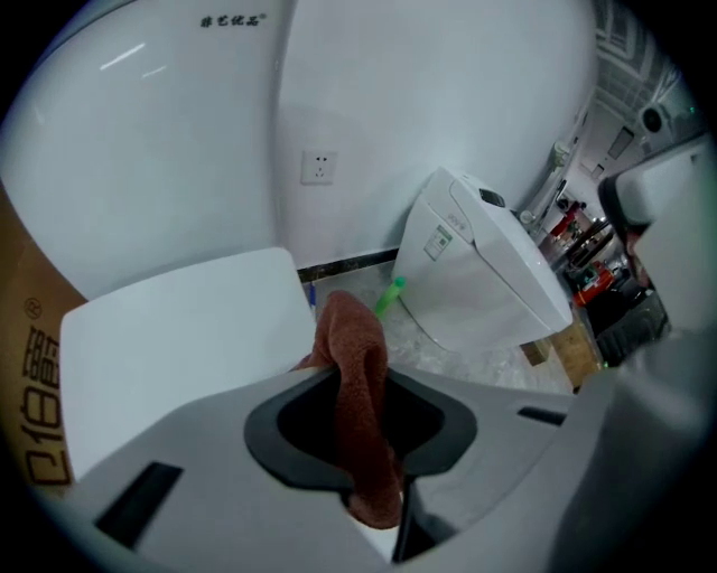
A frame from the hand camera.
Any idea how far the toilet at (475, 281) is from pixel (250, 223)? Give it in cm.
~52.4 cm
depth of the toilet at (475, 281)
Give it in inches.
~16.6 in
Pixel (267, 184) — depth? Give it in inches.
~6.2 in
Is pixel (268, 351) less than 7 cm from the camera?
nope
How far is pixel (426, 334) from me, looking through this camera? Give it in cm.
~68.2 cm
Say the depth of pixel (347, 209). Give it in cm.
~49.7 cm
